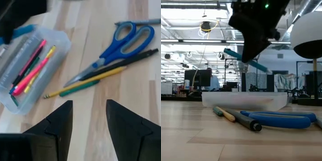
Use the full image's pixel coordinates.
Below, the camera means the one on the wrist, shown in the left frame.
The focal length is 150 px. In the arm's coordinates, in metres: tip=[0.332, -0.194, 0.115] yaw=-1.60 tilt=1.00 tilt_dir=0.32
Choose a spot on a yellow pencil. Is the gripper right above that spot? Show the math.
Yellow pencil: at (90, 79)
Where the gripper would land: (127, 137)
Offset right in the image ≈ -0.047 m
Offset up in the image ≈ 0.109 m
Image right, in the arm's axes = (cos(yaw), sin(yaw)) = (cos(-1.60), sin(-1.60)) = (-0.029, -1.000)
Image up, in the arm's axes = (-sin(yaw), cos(yaw)) = (1.000, -0.029)
Move = offset right * image right + offset up * image up = -0.047 * (-0.029, -1.000) + 0.109 * (1.000, -0.029) = (0.110, 0.044) m
New position = tip + move = (0.332, -0.194) + (0.110, 0.044) = (0.442, -0.150) m
Distance to move = sqrt(0.110^2 + 0.044^2) = 0.118 m
Lined up (within 0.02 m)? 0.118 >= 0.02, so no
